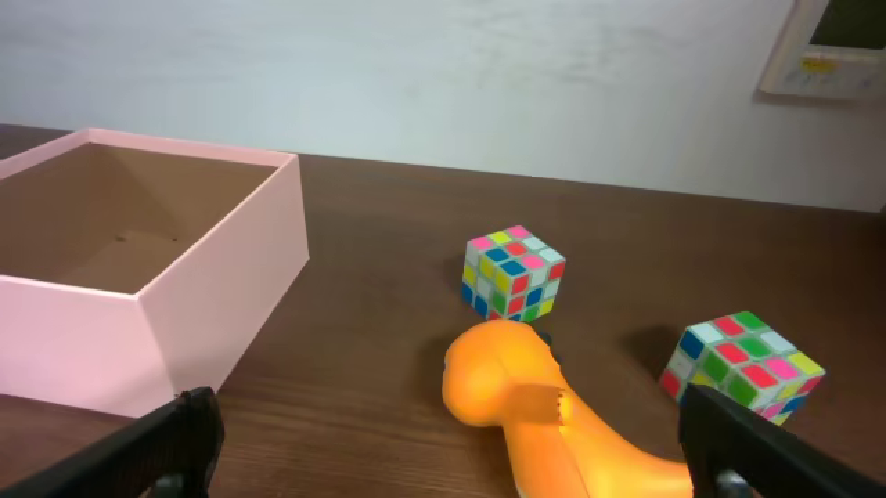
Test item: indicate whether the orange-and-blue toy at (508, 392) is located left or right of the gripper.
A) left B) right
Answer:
B
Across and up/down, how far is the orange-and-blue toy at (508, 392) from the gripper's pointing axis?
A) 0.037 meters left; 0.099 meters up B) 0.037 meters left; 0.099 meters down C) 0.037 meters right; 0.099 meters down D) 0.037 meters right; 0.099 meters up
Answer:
C
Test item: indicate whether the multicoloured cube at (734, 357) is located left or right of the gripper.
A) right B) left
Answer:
A
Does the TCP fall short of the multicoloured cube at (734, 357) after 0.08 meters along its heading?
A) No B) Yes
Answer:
B
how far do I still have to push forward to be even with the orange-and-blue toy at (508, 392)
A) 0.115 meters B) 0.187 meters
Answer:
A
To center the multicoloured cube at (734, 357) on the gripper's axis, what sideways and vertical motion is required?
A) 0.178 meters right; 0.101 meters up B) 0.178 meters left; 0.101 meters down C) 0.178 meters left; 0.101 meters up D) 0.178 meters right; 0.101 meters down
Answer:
D
